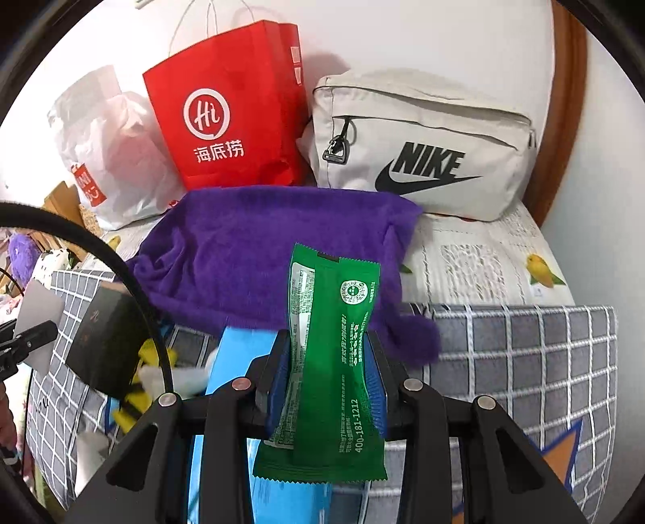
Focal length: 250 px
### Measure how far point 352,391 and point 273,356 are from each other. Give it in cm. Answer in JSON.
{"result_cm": 4.1}

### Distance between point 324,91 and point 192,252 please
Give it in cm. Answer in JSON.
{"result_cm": 28.3}

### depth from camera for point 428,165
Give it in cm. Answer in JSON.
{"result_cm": 27.2}

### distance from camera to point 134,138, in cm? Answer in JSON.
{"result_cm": 29.2}

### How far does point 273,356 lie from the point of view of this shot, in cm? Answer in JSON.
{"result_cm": 9.3}

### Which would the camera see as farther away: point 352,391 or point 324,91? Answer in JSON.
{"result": "point 324,91"}

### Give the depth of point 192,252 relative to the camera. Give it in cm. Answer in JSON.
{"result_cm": 30.0}

